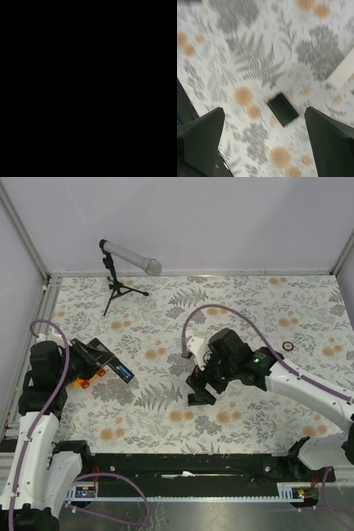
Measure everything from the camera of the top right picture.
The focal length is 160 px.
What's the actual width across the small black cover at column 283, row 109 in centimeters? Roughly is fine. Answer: 4
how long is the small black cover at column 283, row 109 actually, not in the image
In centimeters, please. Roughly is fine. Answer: 6
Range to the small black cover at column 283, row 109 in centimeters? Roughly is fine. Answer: 32
